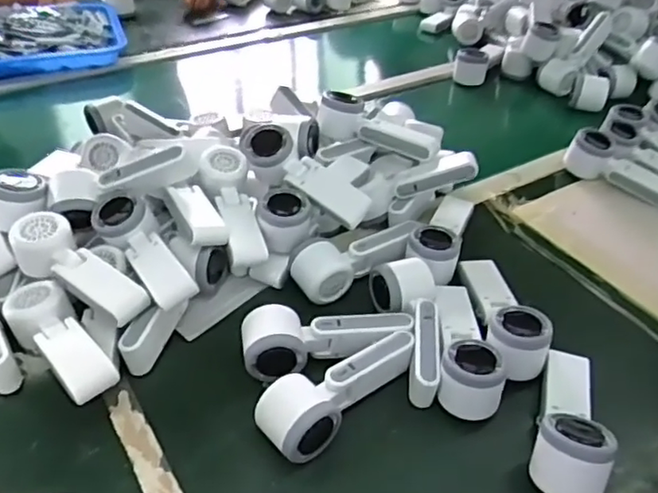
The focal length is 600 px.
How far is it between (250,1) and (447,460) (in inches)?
48.34

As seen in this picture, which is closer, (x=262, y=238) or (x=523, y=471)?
(x=523, y=471)

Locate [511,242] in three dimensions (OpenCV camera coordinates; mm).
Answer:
(233, -5, 768)

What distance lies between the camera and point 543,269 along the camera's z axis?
732 mm

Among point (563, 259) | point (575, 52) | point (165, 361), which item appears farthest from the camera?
point (575, 52)

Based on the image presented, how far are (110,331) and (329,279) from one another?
22.3cm

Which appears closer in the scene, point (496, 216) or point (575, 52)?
point (496, 216)

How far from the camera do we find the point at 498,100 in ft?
3.88

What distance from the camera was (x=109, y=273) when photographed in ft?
1.95

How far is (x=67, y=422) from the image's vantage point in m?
0.53

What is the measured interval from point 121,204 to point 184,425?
24.4 cm

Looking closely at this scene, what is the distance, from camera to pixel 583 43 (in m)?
1.07

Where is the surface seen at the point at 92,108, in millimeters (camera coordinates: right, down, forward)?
(-352, -205, 893)

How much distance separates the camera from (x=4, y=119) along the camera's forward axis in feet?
3.54

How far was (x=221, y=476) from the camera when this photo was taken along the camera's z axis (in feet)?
1.65

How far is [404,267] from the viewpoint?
63.5 cm

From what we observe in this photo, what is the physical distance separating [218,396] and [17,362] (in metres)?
0.20

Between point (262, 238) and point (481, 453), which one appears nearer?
point (481, 453)

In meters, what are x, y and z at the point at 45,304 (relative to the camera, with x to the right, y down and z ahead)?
(-0.272, 0.055, 0.578)

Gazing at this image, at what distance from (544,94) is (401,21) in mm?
530

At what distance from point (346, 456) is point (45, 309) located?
31.5cm

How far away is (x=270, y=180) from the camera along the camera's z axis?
0.72 metres

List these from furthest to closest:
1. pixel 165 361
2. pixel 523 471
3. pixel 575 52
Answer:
pixel 575 52, pixel 165 361, pixel 523 471
